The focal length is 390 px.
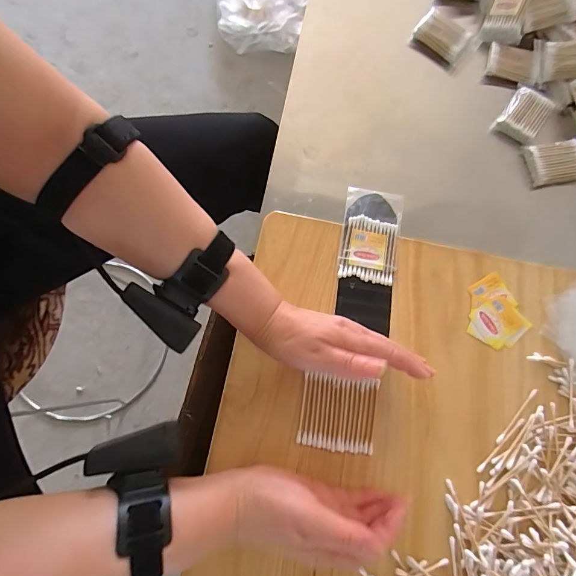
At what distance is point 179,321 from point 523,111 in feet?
1.78

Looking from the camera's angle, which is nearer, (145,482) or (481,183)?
(145,482)

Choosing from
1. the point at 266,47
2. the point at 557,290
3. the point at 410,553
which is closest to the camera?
the point at 410,553

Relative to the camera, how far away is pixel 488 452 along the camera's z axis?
0.39 meters

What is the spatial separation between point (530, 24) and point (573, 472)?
605 mm

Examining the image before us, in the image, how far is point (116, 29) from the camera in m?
1.10

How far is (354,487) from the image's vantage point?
0.38 m

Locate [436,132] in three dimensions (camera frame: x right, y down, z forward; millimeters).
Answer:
(215, -226, 535)

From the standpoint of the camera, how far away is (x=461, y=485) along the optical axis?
1.259 feet

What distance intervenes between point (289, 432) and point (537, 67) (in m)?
0.61

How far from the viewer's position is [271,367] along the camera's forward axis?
407 millimetres

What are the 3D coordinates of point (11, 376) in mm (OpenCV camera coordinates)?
(-318, 99, 480)

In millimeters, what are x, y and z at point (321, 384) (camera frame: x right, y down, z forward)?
(35, 96, 402)

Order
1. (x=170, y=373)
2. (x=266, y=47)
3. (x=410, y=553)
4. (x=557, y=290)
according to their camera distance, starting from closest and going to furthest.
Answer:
(x=410, y=553) → (x=557, y=290) → (x=170, y=373) → (x=266, y=47)

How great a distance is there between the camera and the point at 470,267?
0.43 m

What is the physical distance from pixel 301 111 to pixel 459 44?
267 millimetres

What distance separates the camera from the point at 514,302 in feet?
1.39

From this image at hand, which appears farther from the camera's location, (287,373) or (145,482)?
(287,373)

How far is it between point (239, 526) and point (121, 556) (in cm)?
8.0

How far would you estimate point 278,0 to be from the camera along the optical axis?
3.372 ft

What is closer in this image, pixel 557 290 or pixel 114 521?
pixel 114 521

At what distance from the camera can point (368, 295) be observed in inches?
16.78

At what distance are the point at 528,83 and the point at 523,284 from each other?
1.091ft
